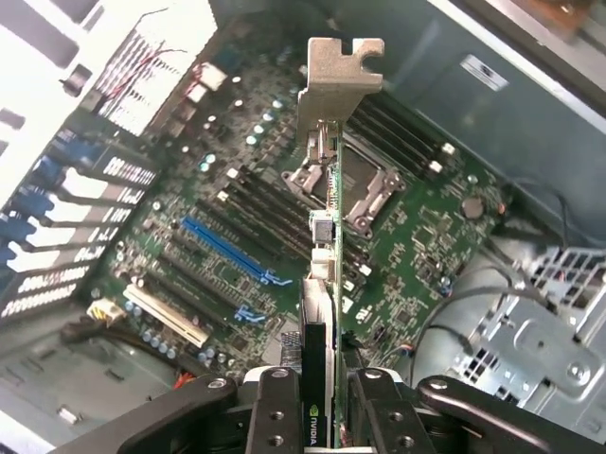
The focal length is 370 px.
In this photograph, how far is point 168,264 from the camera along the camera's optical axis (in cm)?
34.4

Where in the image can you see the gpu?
[326,285]

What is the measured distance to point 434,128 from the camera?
0.351 metres

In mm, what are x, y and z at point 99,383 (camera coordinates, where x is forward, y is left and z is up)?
(272, 149, -112)

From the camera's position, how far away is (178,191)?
349mm

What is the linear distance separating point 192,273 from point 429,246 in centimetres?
22.5

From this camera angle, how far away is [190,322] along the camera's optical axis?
348 mm

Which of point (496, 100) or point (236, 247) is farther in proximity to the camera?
point (236, 247)

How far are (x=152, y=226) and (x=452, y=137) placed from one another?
29.2 centimetres

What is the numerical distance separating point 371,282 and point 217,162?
18.4 cm

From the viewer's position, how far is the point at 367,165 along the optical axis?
35.1 cm

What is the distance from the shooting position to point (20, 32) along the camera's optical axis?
0.307 meters

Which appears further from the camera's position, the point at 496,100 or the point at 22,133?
the point at 496,100

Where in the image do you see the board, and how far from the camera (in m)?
[426, 228], 0.355 m

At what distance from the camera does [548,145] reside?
0.861ft

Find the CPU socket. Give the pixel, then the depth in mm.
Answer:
(369, 188), 348 mm

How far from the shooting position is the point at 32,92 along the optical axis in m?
0.357

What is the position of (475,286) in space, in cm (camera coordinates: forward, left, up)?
(36.7, -17.2, -5.4)

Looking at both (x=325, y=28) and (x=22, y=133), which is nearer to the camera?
(x=22, y=133)

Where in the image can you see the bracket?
[340,80]

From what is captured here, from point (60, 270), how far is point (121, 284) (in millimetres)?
64
